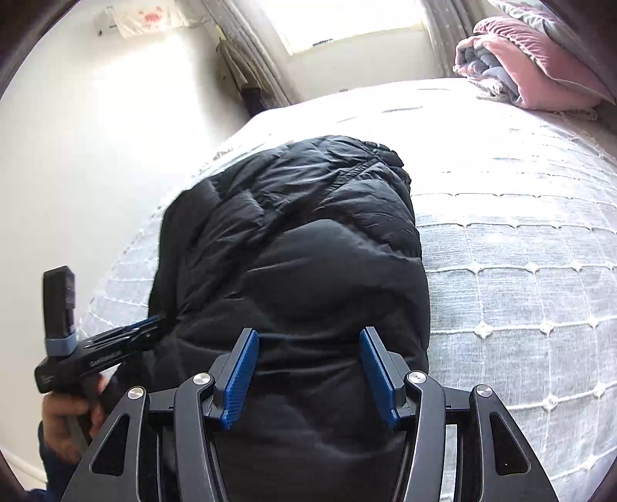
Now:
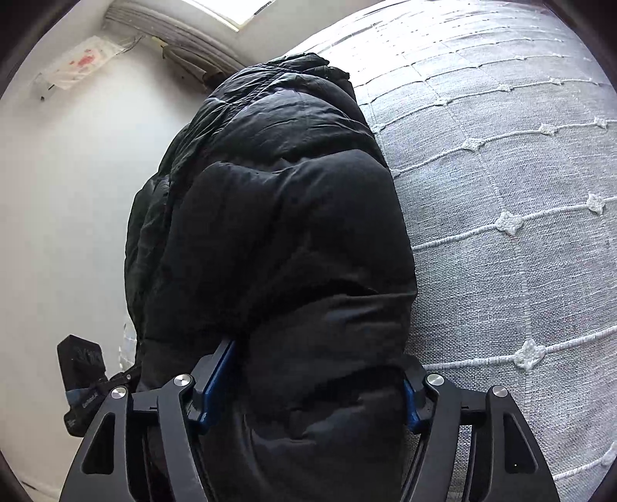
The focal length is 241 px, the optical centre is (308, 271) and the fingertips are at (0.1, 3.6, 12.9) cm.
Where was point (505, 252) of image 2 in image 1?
[476, 348]
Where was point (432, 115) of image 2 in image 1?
[453, 233]
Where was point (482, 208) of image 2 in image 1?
[469, 316]
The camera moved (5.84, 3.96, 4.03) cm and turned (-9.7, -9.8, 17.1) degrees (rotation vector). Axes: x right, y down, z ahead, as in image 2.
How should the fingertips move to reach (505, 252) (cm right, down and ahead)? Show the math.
Match in image 1: (476, 348)
Lens distortion: too large to triangulate
Depth ≈ 11.1 cm
Right of the camera ≈ 12.2 cm
Down from the camera ≈ -1.1 cm
From the fingertips = (right, down, depth) - fingertips = (12.2, -1.1, 11.1) - (0.1, 3.6, 12.9) = (12.1, -4.7, -1.8) cm
Would closing now pinch that exact spot? no
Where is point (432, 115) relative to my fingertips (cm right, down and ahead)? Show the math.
Match in image 1: (453, 233)
Lens distortion: too large to triangulate
Depth ≈ 18.2 cm
Right of the camera ≈ 12.6 cm
Down from the camera ≈ -15.8 cm
From the fingertips = (right, down, depth) - fingertips = (12.6, -15.8, 18.2) - (0.1, 3.6, 12.9) = (12.5, -19.4, 5.3) cm
Would closing now pinch that exact spot? no
